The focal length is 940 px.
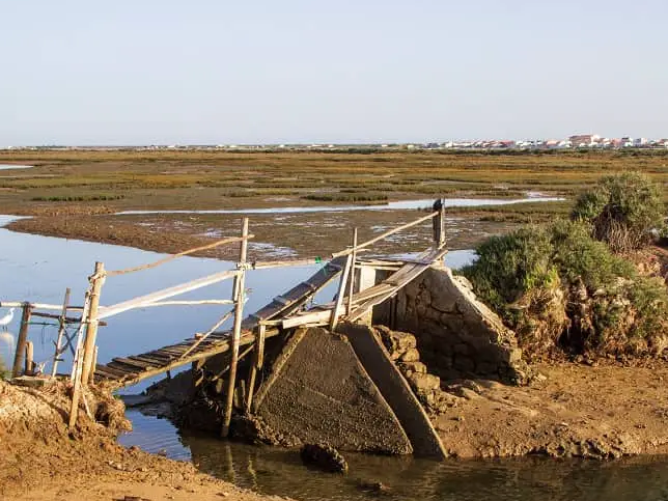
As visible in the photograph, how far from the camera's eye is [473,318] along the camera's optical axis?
13944mm

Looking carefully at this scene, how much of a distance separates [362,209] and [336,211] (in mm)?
1518

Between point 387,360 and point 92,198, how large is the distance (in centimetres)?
3590

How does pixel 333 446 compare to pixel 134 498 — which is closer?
pixel 134 498

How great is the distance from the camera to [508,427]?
1205 cm

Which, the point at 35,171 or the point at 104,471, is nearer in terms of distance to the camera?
the point at 104,471

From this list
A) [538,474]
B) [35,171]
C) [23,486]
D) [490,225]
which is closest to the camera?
[23,486]

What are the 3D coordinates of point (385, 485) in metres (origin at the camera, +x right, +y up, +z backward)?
(0.59, -2.70, -10.71)

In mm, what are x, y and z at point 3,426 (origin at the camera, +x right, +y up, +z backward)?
(-3309, -1767, -9442)

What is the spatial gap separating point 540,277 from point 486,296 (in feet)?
2.95

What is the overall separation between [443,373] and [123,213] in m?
27.6

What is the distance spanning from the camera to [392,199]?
4545cm

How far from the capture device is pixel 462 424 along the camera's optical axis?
39.6ft

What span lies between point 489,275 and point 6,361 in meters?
7.50

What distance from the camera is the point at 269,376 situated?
41.1ft

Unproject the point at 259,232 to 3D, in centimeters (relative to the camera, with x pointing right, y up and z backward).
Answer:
(-249, 59, -3156)

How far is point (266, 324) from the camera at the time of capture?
40.6 feet

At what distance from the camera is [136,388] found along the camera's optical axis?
14631 mm

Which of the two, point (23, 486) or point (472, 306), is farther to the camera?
point (472, 306)

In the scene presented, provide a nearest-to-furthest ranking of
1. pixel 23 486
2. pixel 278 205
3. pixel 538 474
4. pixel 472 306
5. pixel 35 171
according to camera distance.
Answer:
pixel 23 486 → pixel 538 474 → pixel 472 306 → pixel 278 205 → pixel 35 171

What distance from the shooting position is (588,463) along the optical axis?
11.5 metres

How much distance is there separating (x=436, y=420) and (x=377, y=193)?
3648 centimetres

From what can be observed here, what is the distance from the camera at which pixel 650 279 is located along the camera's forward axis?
15418 millimetres
